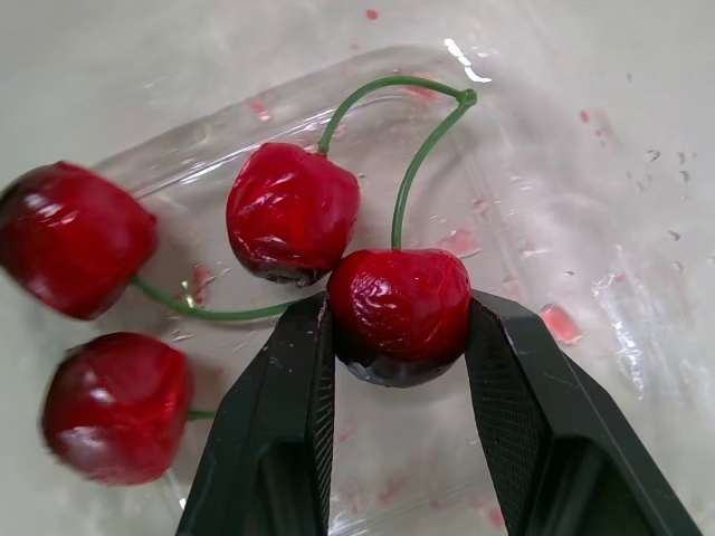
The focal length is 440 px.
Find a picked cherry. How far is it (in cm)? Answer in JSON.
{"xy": [398, 300], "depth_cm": 8.3}
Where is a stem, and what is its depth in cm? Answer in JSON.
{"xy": [241, 315], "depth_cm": 11.0}
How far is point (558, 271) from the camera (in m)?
0.112
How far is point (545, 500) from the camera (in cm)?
6.2
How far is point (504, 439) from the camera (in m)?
0.073
